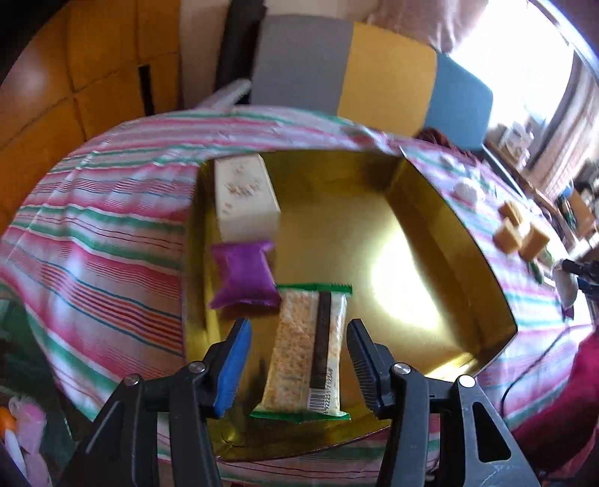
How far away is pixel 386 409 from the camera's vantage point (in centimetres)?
6.2

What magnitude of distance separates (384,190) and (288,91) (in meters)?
0.77

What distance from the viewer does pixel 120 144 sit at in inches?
13.67

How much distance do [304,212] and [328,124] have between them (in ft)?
0.94

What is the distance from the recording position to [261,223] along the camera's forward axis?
19.4cm

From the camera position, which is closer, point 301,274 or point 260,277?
point 260,277

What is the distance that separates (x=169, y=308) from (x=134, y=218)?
0.474 ft

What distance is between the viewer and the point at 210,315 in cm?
17.9

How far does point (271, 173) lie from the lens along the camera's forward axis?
0.885 ft

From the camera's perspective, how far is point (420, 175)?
0.845 ft

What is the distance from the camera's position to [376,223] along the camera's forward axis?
266mm

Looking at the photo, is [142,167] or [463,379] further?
[142,167]

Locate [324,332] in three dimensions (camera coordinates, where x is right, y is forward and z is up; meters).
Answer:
(0.018, 0.150, -0.047)

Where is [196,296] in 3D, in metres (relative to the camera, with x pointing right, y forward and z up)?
(-0.076, 0.160, -0.026)

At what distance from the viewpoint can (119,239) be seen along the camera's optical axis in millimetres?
212

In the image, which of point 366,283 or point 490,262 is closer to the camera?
point 366,283

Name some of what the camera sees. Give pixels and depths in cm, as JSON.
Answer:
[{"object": "purple pouch", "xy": [243, 275], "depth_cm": 17.1}, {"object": "cream carton", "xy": [245, 195], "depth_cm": 19.4}, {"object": "gold-lined box", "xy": [423, 209], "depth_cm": 26.9}]

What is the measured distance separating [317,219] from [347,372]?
0.16 metres
